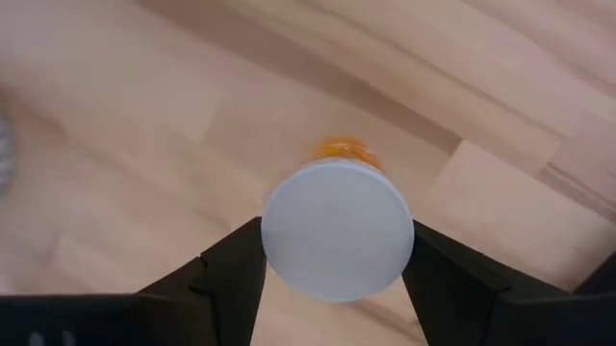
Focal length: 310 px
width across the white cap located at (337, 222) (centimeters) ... 4.3
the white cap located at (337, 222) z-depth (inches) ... 3.5
